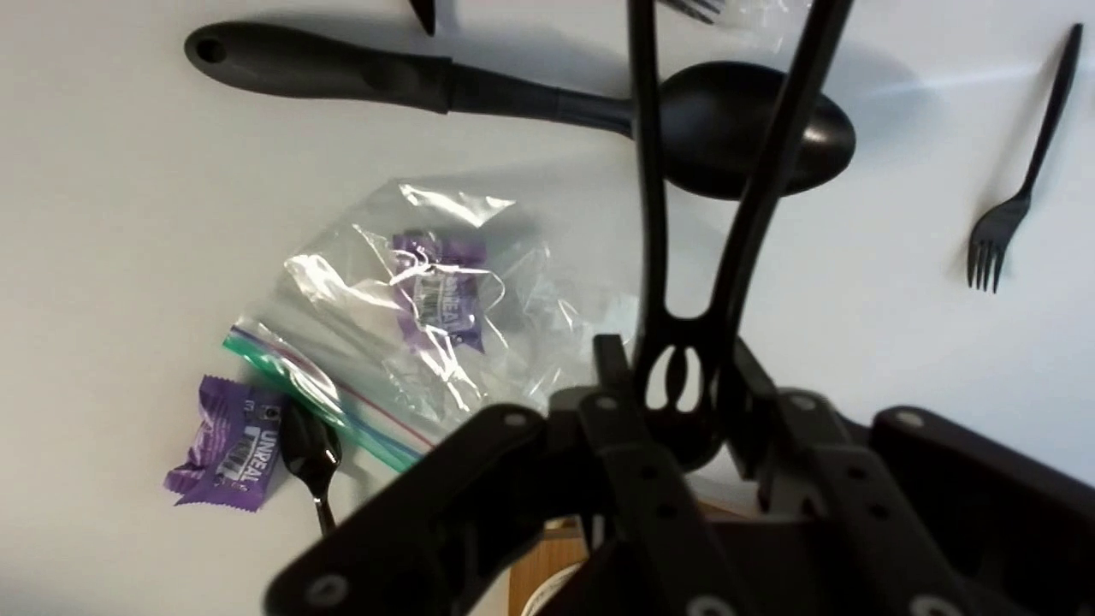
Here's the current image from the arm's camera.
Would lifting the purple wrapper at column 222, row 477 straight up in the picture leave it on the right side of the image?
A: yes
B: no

B: no

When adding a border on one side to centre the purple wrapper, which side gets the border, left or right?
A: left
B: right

A: left

